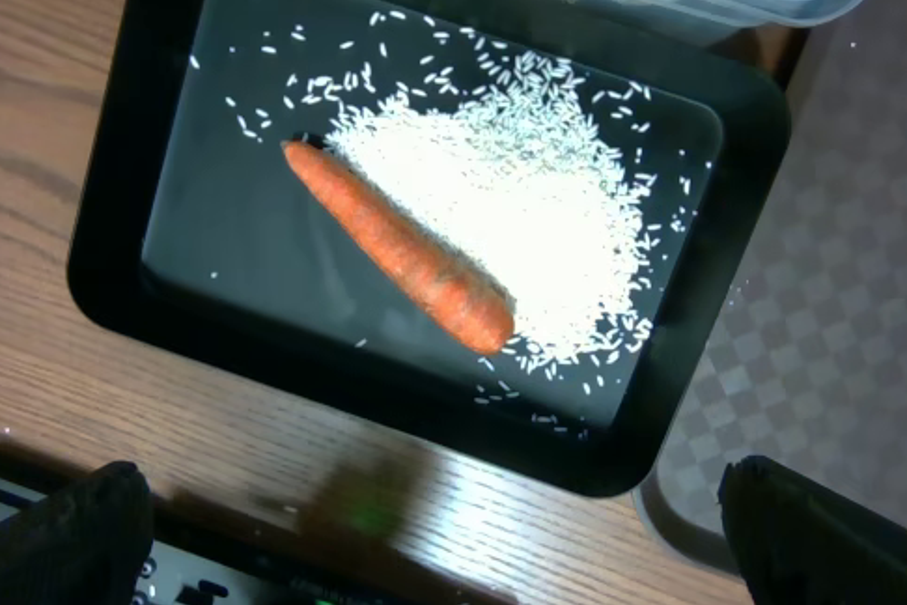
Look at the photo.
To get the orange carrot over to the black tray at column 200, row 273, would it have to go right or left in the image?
left
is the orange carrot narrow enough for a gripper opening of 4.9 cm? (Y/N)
Y
